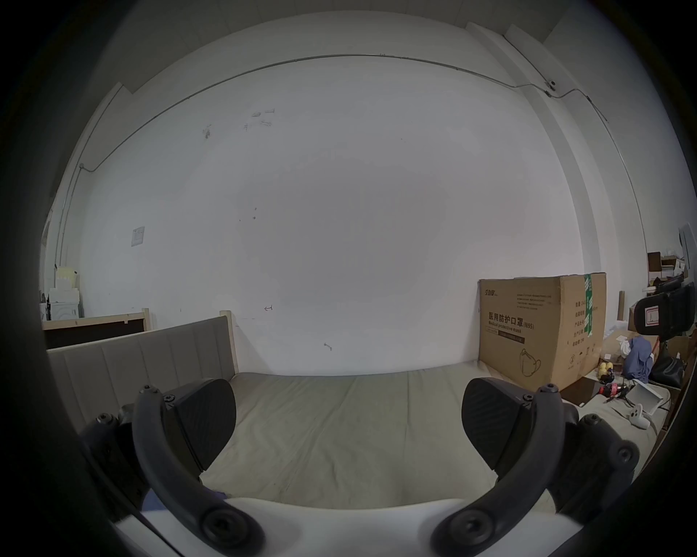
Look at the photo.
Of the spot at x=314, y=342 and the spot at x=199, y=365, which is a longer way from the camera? The spot at x=314, y=342
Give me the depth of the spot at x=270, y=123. 116 cm
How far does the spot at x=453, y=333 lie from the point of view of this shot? 109 cm
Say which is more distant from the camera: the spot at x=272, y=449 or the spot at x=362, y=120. The spot at x=362, y=120
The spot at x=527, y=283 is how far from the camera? 68 cm
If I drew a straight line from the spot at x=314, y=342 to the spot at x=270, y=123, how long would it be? 155 cm
